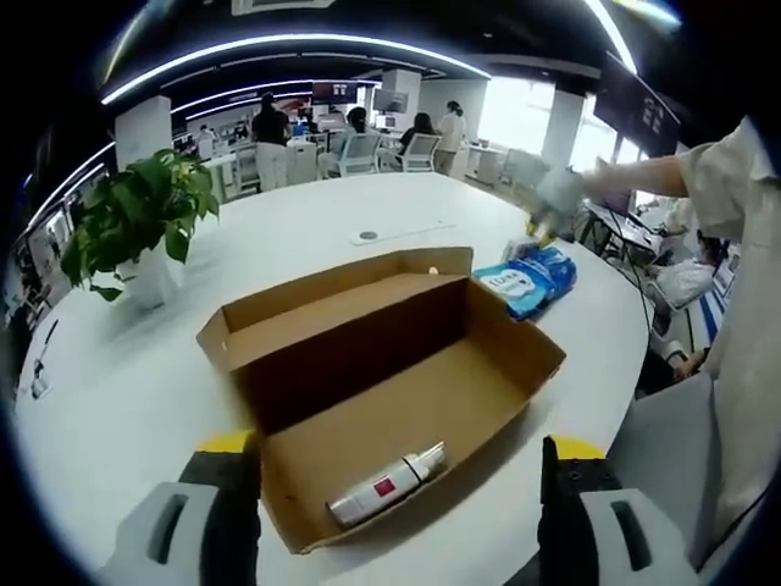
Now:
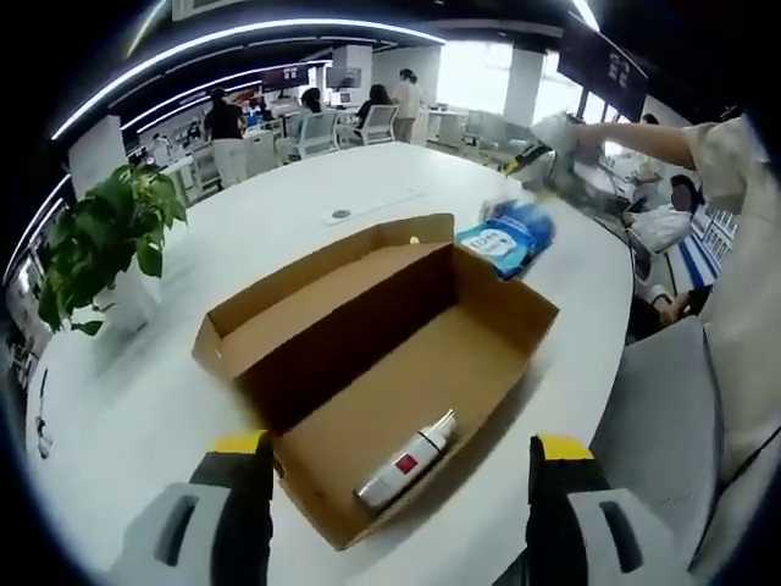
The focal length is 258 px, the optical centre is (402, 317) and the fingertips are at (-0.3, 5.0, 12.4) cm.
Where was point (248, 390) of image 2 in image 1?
[244, 387]
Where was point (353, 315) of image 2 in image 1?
[359, 333]
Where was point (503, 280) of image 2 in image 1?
[516, 320]
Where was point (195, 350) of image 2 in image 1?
[201, 337]
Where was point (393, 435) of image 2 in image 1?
[379, 456]
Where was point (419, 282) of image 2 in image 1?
[430, 311]
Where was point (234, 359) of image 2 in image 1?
[236, 354]
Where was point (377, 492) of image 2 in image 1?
[350, 509]
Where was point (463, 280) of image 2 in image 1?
[474, 315]
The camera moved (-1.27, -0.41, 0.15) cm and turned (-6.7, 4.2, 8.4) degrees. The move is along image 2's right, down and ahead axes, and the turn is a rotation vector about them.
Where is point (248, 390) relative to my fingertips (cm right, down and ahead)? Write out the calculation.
Same point in image 1: (244, 387)
Lens distortion: large, but it has little effect on this depth
With the camera's turn undone = (244, 387) rotated by (6.7, -4.2, -8.4) degrees = (232, 382)
Parallax in x = 232 − 248 = -16 px
Pixels from centre = 232 − 402 = -170 px
Depth = (focal length × move right − pixels from centre × move ahead) / parallax = (258 × (-1.27) − (-170) × 0.15) / (-16) = (-327.66 − (-25.5)) / (-16) = -302.16 / (-16) = 18.9 cm
Right of the camera ≈ -13.4 cm
Down from the camera ≈ 6.3 cm
From the fingertips = (right, down, depth) − fingertips = (-13.4, 6.3, 18.9) − (-0.3, 5.0, 12.4) = (-13.1, 1.3, 6.5) cm
Between the fingers? no
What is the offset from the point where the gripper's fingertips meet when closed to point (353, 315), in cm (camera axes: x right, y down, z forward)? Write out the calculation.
Same point in image 1: (359, 333)
Lens distortion: small
With the camera's turn undone = (359, 333) rotated by (6.7, -4.2, -8.4) degrees = (340, 310)
Parallax in x = 340 − 353 = -13 px
Pixels from centre = 340 − 402 = -62 px
Depth = (focal length × move right − pixels from centre × move ahead) / parallax = (258 × (-1.27) − (-62) × 0.15) / (-13) = (-327.66 − (-9.3)) / (-13) = -318.36 / (-13) = 24.5 cm
Right of the camera = (x − centre x) × depth / focal length = (353 − 402) × 24.5 / 258 = -4.7 cm
Down from the camera = (y − centre y) × depth / focal length = (315 − 317) × 24.5 / 258 = -0.2 cm
From the fingertips = (right, down, depth) − fingertips = (-4.7, -0.2, 24.5) − (-0.3, 5.0, 12.4) = (-4.4, -5.2, 12.1) cm
Between the fingers? no
